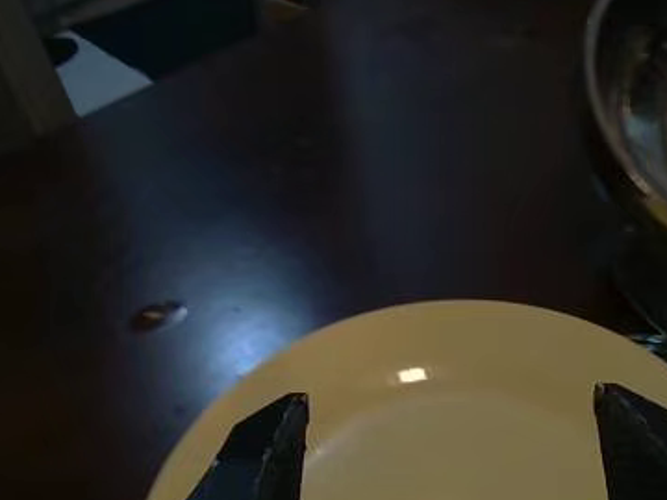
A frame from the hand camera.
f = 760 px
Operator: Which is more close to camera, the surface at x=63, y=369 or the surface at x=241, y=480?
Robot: the surface at x=241, y=480
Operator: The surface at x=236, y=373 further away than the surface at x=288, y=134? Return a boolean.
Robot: false
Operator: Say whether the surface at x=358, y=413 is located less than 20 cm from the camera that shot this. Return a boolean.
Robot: false
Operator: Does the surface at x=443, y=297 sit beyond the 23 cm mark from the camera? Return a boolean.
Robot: true
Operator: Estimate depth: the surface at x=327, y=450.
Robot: ~27.5 cm
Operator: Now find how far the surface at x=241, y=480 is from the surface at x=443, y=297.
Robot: ~26.8 cm
